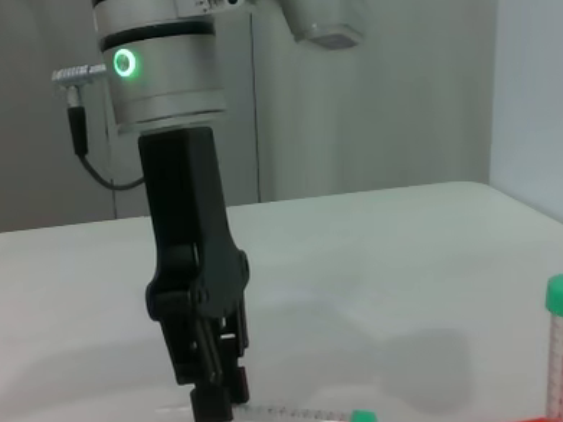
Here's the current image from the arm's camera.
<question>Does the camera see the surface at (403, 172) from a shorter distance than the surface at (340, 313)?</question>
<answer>No</answer>
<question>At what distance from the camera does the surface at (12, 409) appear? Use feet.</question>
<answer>1.7</answer>
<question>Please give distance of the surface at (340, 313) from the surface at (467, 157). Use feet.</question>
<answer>2.1</answer>
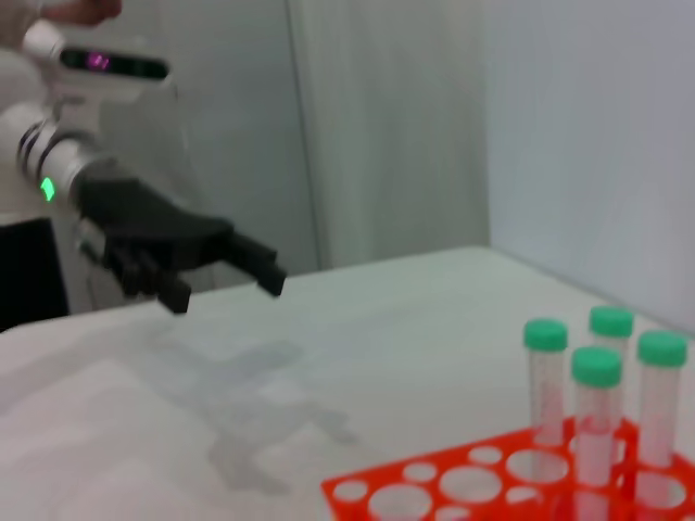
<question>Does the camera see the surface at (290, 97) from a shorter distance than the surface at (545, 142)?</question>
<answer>No</answer>
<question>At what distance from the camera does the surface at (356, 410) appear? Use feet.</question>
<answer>1.7</answer>
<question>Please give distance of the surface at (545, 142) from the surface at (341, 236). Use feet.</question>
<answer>4.1</answer>
